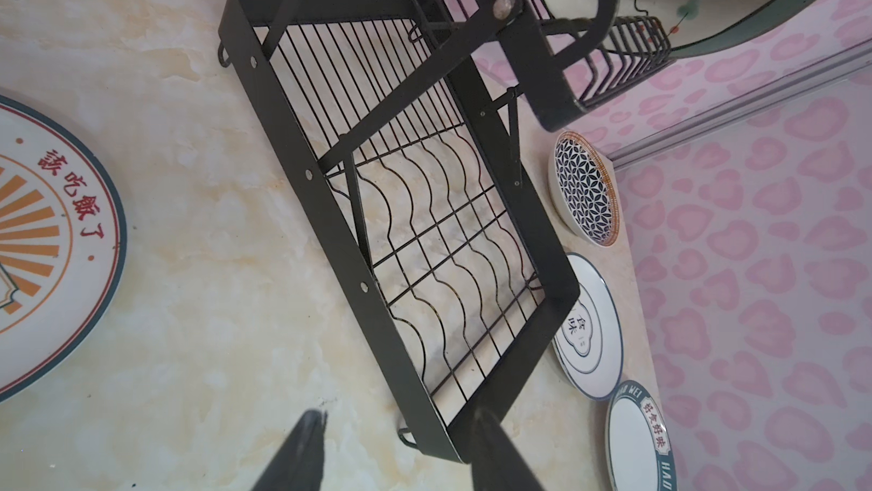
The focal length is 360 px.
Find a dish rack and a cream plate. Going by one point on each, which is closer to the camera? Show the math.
Dish rack: pixel (396, 229), depth: about 39.5 cm
Cream plate: pixel (586, 341), depth: about 54.9 cm
Depths: 39.5 < 54.9
Closer to the camera: dish rack
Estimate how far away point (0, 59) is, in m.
0.24
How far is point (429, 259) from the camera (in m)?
0.41
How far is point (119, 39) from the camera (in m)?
0.29
